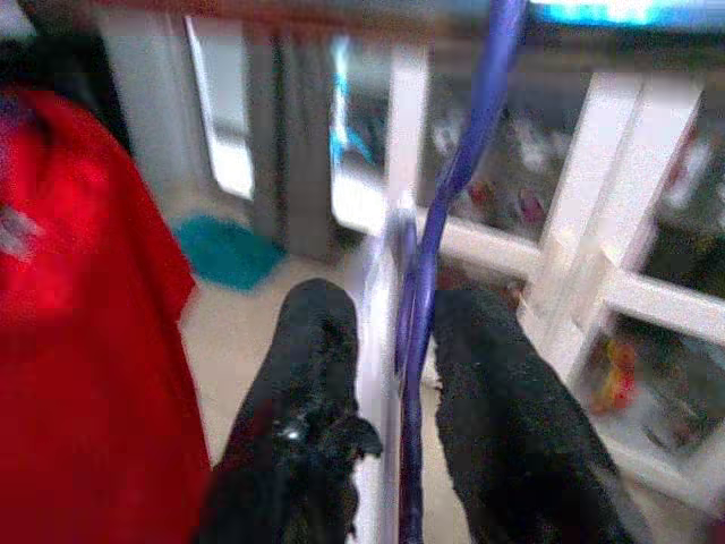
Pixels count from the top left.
> Given 40 millimeters, is the spot at x=525, y=435 nearer the camera than that?
no
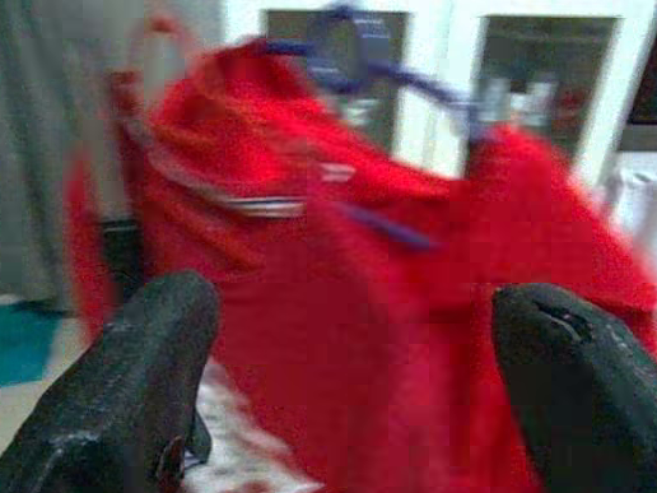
> Given 2000 millimeters, is the spot at x=611, y=134 nearer the camera than that?
yes
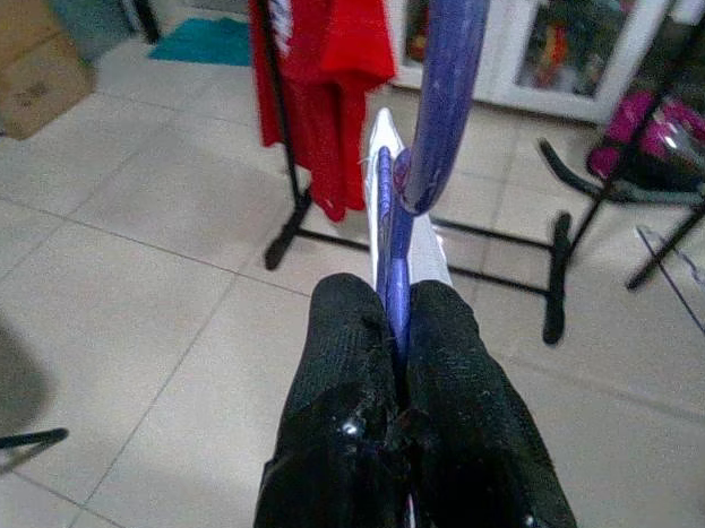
> Given 500 millimeters, is the spot at x=651, y=248 nearer the camera than that?
no
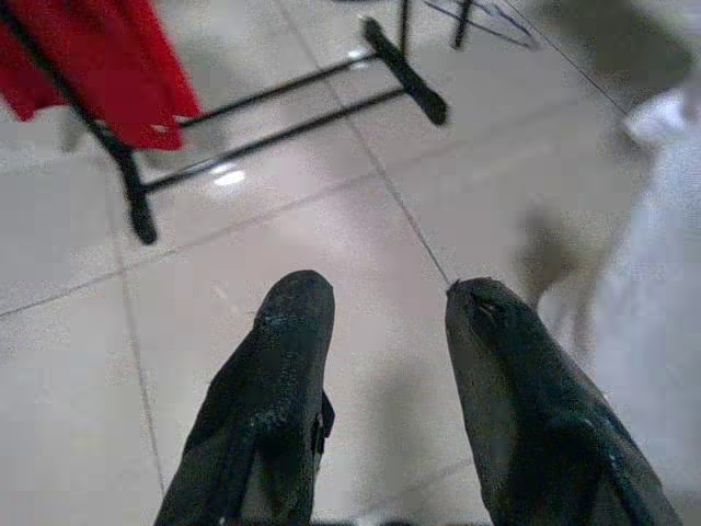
> Given 30 millimeters, is the spot at x=576, y=370 nearer the camera than that?
no
